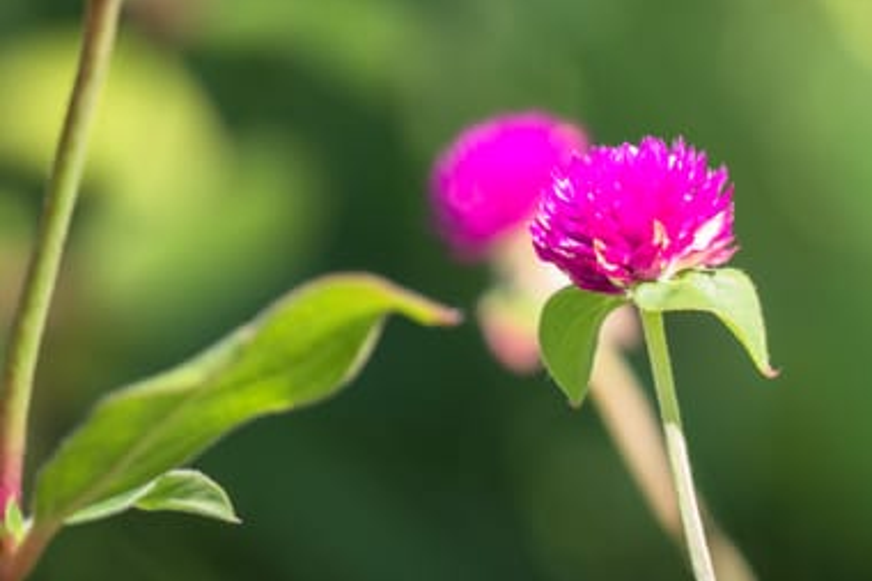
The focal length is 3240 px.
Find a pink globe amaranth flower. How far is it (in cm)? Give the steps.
Pixel: (634, 214)
Edge pixels: (531, 230), (730, 200)
Size in the image = sqrt((730 - 531)^2 + (230 - 200)^2) = 201 px
True size ≈ 2.2 cm
Depth = focal length * true size / size in the image = 3240 * 2.2 / 201 = 35.5 cm
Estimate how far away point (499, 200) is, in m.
0.45
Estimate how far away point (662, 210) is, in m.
0.35
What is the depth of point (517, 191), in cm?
44.3
